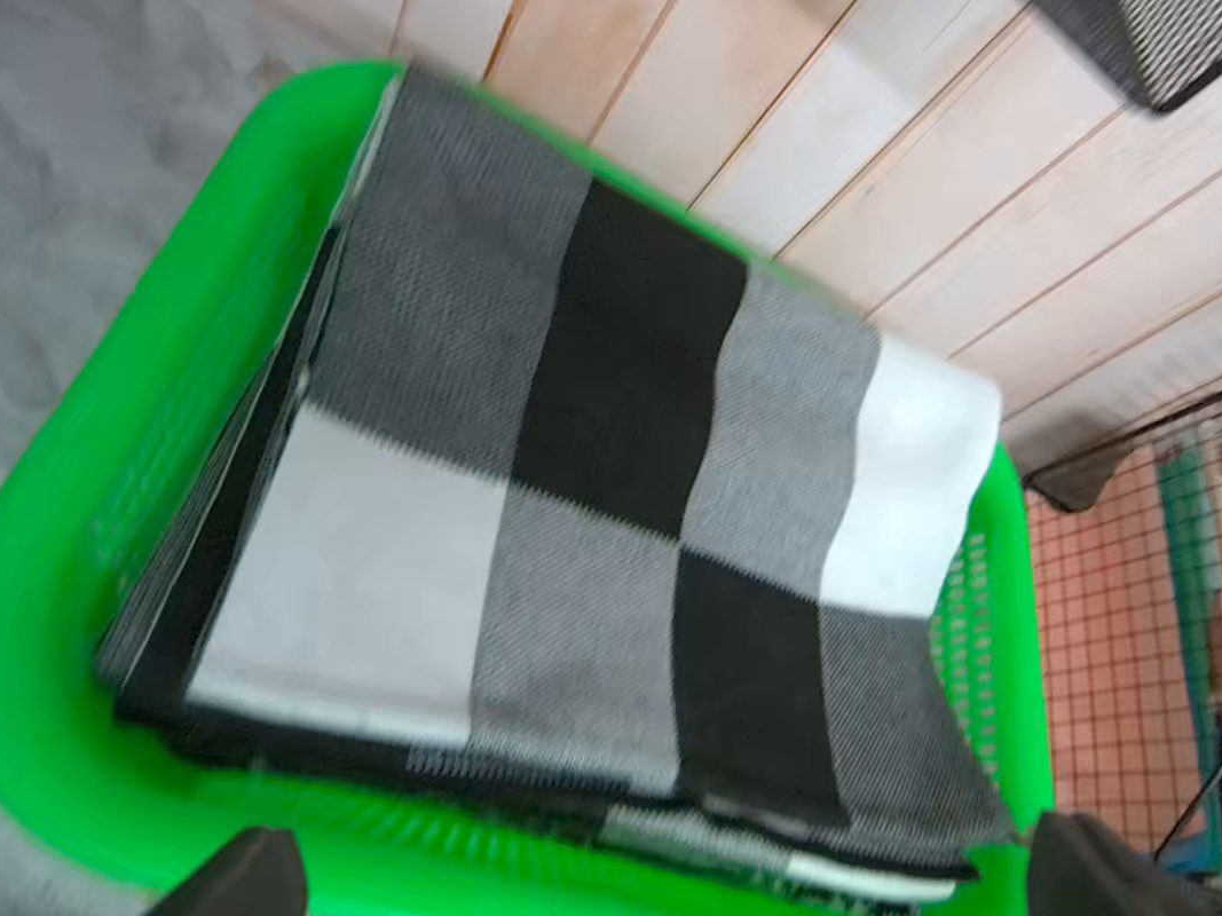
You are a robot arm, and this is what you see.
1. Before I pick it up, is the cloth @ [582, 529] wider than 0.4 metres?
No
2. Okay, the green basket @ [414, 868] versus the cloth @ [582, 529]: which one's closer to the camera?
The green basket
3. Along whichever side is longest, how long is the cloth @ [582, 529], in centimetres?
30.5 centimetres
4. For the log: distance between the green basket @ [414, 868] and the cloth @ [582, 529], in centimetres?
12.5 centimetres
